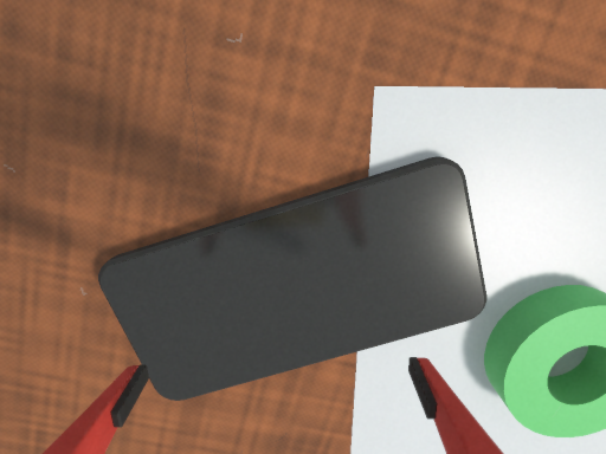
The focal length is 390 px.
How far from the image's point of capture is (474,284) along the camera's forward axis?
6.72 inches

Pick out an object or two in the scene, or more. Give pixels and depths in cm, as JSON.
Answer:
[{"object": "phone", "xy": [302, 280], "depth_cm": 16.8}]

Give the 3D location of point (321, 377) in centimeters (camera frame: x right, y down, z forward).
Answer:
(0.9, 7.5, 19.4)

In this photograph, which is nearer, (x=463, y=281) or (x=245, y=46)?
(x=245, y=46)

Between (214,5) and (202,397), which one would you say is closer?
(214,5)

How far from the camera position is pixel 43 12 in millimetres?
141

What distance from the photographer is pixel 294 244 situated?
6.39 inches

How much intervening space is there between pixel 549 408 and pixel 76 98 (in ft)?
0.791

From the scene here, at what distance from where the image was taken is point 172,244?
0.162 meters

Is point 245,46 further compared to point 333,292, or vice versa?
point 333,292

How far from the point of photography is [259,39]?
0.146 meters

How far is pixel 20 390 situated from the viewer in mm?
192

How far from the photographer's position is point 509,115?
0.513ft

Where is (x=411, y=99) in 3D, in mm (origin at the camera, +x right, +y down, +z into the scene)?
(42, -50, 153)

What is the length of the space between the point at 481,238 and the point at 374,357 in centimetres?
7.5

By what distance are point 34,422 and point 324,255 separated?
0.564 ft

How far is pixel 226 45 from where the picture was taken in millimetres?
146

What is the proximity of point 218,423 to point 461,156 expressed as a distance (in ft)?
0.571
